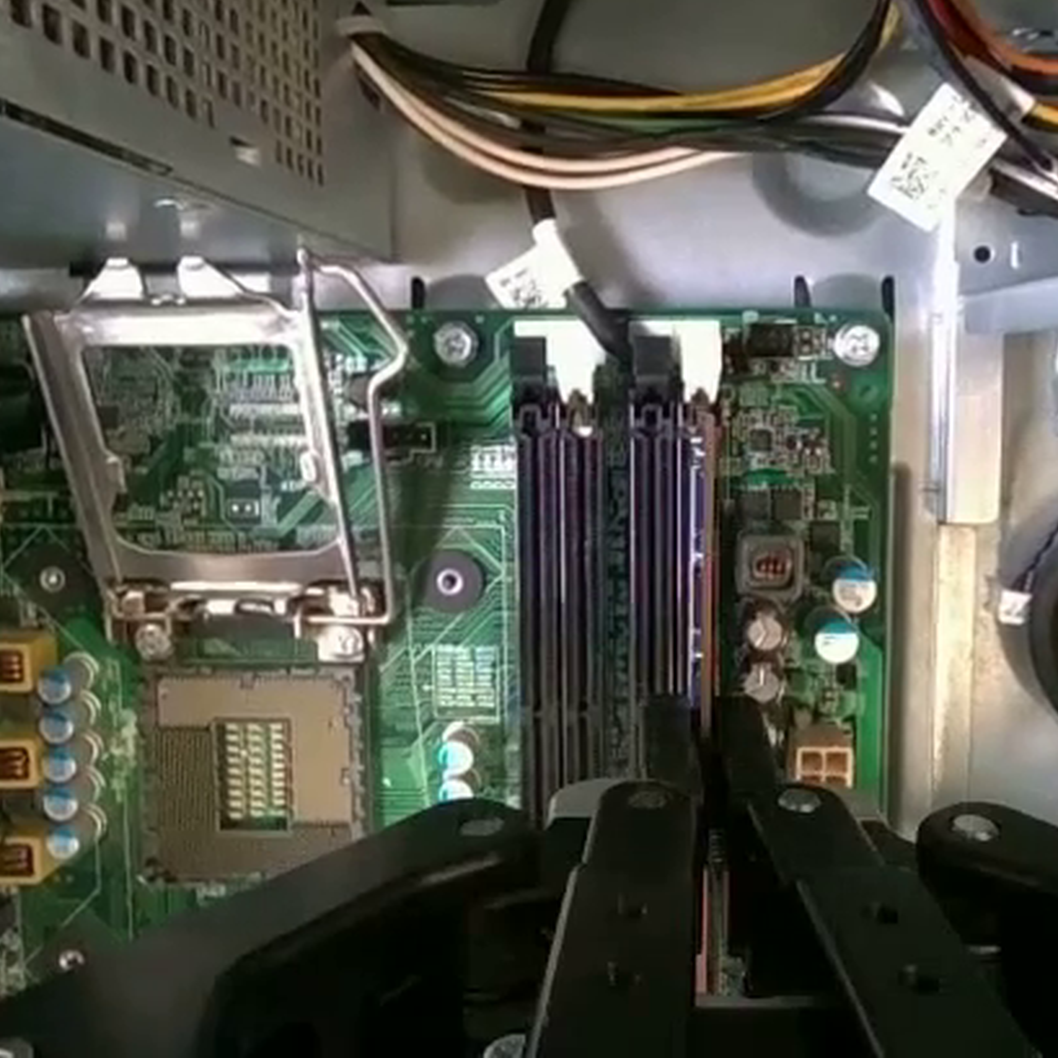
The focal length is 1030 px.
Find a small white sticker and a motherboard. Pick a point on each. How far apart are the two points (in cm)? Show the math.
Small white sticker: at (948, 146), depth ≈ 15.5 cm
Motherboard: at (63, 754), depth ≈ 18.7 cm
Offset in the image plane ≈ 18.4 cm
Depth offset = 18.7 − 15.5 = 3.2 cm
Straight-line distance = √(offset in the image plane² + depth offset²) = √(18.4² + 3.2²) = 18.7 cm
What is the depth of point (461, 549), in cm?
18.6
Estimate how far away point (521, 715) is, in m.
0.183
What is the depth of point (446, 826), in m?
0.110
